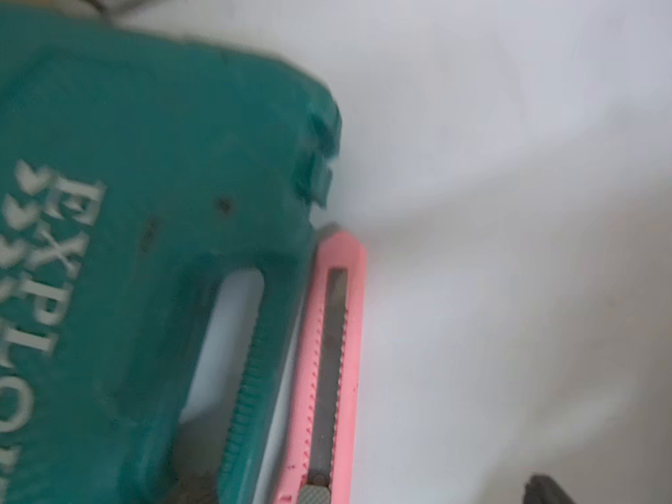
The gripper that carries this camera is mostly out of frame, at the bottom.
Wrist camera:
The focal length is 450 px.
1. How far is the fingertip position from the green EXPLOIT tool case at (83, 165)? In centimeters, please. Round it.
I'd put it at 15cm.
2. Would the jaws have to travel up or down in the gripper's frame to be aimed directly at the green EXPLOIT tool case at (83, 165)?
Move the gripper up.
